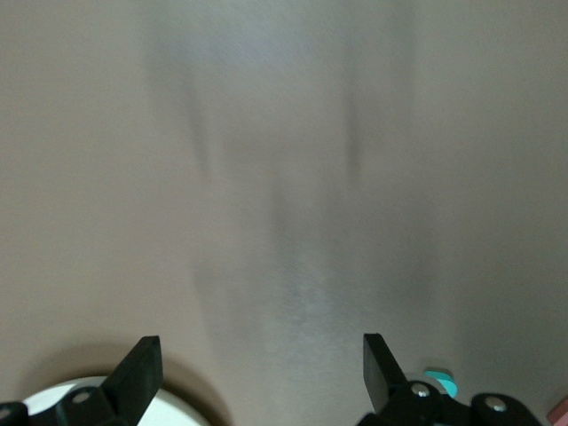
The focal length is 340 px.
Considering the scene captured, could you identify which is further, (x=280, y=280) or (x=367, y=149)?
(x=280, y=280)

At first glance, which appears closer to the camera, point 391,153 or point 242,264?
point 391,153

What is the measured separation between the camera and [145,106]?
215 millimetres

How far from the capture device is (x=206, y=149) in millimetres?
221

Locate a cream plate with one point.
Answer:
[168,414]

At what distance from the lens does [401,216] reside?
0.229 m

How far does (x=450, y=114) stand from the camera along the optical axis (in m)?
0.207

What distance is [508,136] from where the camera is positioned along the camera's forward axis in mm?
210

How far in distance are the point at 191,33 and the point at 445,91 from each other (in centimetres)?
15.4

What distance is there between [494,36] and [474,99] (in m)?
0.035

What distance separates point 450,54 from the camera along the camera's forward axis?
197mm

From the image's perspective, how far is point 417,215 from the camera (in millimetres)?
228

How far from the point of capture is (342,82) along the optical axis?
8.07 inches

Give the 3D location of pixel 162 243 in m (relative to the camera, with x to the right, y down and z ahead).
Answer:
(-0.087, 0.021, 0.244)

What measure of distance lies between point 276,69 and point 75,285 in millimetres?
215

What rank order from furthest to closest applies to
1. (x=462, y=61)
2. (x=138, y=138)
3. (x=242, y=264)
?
1. (x=242, y=264)
2. (x=138, y=138)
3. (x=462, y=61)

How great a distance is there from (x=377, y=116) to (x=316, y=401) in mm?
228

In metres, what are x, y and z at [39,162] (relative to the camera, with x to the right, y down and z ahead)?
(-0.166, -0.035, 0.230)
